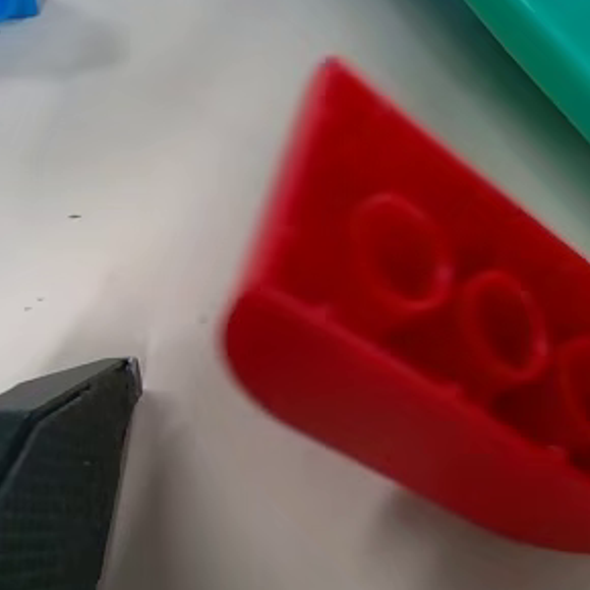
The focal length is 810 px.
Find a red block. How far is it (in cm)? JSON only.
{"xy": [416, 324], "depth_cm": 7.6}
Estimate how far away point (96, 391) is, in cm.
8.4
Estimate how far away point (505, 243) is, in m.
0.089
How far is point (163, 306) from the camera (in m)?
0.110
